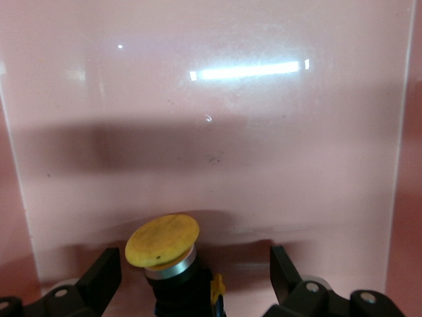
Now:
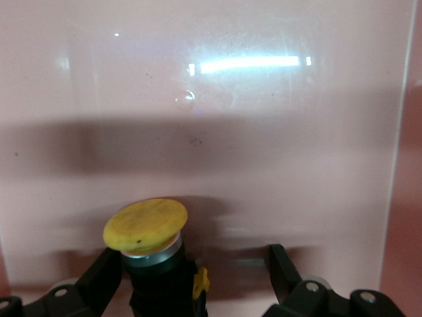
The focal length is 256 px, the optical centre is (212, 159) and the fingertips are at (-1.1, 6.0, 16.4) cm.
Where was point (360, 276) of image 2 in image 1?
[365, 266]
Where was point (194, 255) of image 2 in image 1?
[208, 260]
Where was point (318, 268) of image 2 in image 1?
[321, 261]
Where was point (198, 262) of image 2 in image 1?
[212, 268]
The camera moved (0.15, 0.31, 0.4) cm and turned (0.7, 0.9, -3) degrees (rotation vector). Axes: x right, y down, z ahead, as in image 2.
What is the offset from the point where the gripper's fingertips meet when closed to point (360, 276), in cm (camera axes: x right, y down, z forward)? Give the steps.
Same point in image 1: (365, 266)
Lens distortion: small
Corrected for the turn = (365, 266) rotated by (-0.7, -0.9, 3) degrees = (355, 276)
Parallax in x = 355 - 360 = -5 px, too small to triangulate
Depth ≈ 14.4 cm
Right of the camera = (x - centre x) * depth / focal length = (360 - 212) * 14.4 / 256 = 8.3 cm
Down from the camera = (y - centre y) * depth / focal length = (276 - 159) * 14.4 / 256 = 6.6 cm
From the fingertips = (right, down, depth) - fingertips = (8.3, 6.6, 14.4) - (-1.1, 6.0, 16.4) = (9.4, 0.6, -2.0) cm
Is that point where the fingertips would close? no
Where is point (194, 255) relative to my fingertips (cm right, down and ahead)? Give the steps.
Same point in image 1: (208, 260)
Lens distortion: small
Corrected for the turn = (208, 260) rotated by (-0.7, -0.9, 3) degrees = (199, 263)
Parallax in y = 263 - 255 = 8 px, too small to triangulate
Depth ≈ 14.3 cm
Right of the camera = (x - centre x) * depth / focal length = (194 - 212) * 14.3 / 256 = -1.0 cm
Down from the camera = (y - centre y) * depth / focal length = (255 - 159) * 14.3 / 256 = 5.4 cm
From the fingertips = (right, down, depth) - fingertips = (-1.0, 5.4, 14.3) - (-1.1, 6.0, 16.4) = (0.1, -0.6, -2.1) cm
Is that point where the fingertips would close? yes
